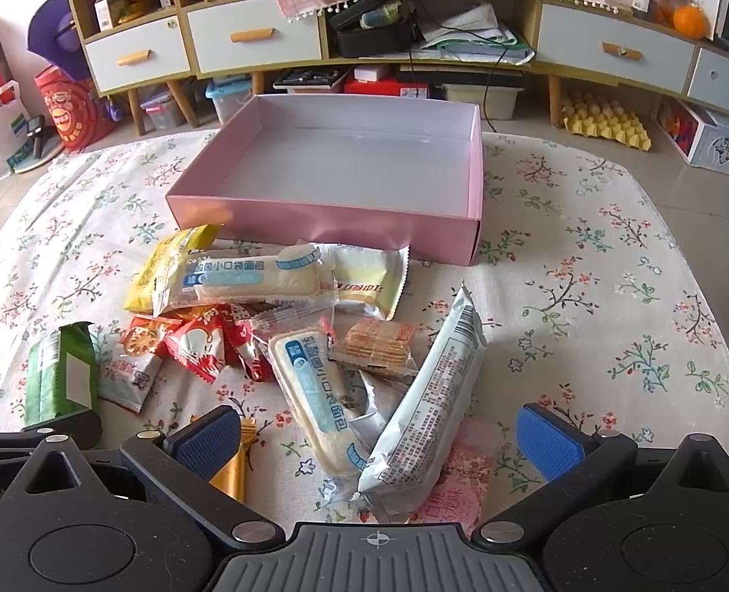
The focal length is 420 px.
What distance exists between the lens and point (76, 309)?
0.31m

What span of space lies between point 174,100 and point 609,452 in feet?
4.66

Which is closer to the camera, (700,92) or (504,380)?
(504,380)

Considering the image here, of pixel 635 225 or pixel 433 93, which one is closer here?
pixel 635 225

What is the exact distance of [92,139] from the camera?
1.25m

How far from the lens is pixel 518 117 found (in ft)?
3.61

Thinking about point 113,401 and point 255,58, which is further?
point 255,58

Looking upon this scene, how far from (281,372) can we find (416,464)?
0.09m

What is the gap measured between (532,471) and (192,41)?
1.24 metres

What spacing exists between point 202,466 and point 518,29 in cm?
123.9

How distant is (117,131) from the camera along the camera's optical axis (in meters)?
1.27

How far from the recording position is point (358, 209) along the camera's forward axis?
0.29 m

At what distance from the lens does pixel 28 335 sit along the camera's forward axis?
291 millimetres

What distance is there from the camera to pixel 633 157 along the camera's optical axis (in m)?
0.98

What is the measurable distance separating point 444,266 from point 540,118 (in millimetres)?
1038

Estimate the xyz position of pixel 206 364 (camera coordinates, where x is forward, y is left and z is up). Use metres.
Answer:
(0.234, 0.093, -0.040)

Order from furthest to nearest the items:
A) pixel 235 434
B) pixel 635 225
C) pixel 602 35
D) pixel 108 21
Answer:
pixel 108 21
pixel 602 35
pixel 635 225
pixel 235 434

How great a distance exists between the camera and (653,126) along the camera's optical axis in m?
1.12

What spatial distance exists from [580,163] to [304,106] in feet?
1.02

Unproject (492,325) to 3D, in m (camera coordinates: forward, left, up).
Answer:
(0.278, -0.087, -0.020)

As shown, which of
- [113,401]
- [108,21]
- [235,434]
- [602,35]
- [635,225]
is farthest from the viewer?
[108,21]

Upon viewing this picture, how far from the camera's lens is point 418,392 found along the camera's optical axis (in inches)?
7.75

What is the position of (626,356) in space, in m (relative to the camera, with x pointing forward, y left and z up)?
(0.250, -0.180, -0.041)
